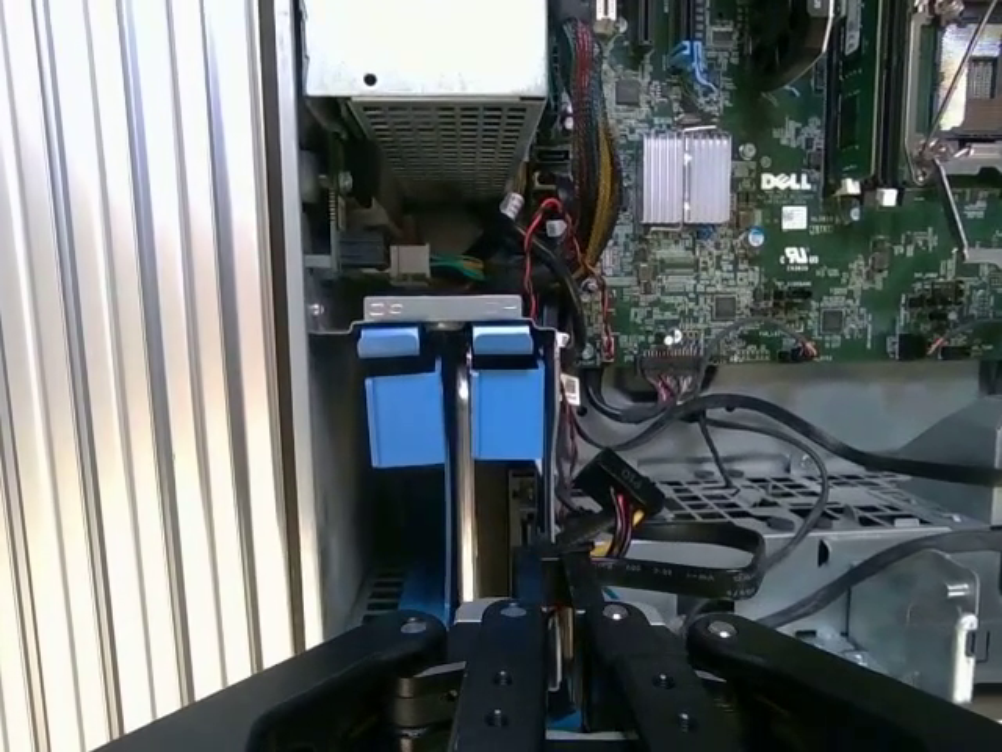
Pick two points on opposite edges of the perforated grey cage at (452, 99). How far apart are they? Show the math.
True span ≈ 5.2 cm
Edges: (345, 99), (545, 99)
Apparent span = 545 − 345 = 200 px
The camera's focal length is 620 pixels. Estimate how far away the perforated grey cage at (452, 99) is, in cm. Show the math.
Distance from the camera = focal length × true span ÷ apparent span = 620 × 5.2 ÷ 200 = 16.1 cm
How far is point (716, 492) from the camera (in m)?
0.309
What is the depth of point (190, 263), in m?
0.316
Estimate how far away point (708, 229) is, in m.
0.312
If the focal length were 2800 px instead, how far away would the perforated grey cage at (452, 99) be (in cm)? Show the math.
Distance from the camera = focal length × true span ÷ apparent span = 2800 × 5.2 ÷ 200 = 72.8 cm
